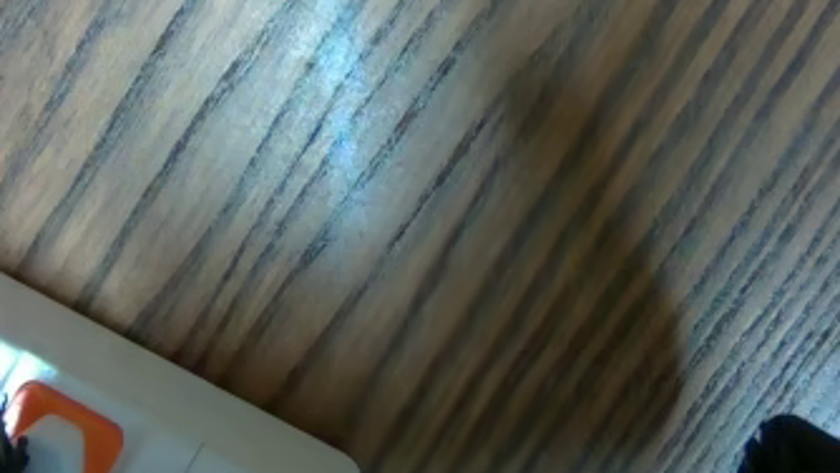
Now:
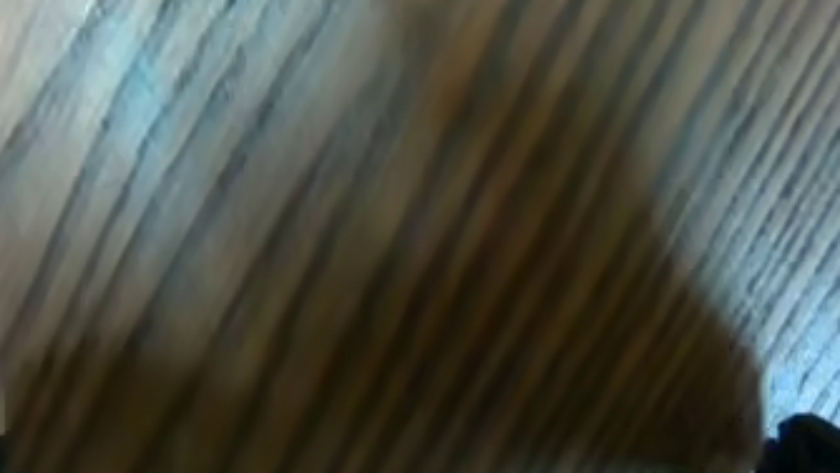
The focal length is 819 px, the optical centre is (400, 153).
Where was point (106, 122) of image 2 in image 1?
[310, 65]
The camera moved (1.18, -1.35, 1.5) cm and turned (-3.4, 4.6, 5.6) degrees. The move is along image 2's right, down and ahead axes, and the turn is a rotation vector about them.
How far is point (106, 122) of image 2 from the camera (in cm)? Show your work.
Same point in image 1: (310, 65)
Lens distortion: small
Without the rotation = (310, 65) rotated by (3.4, -4.6, -5.6) degrees = (231, 27)
Parallax in x = 231 - 106 = 125 px
Pixels from centre = 231 - 400 = -169 px
Depth = (focal length × move right - pixels from centre × move ahead) / parallax = (819 × 1.18 - (-169) × 1.5) / 125 = (966.42 - (-253.5)) / 125 = 1219.92 / 125 = 9.8 cm
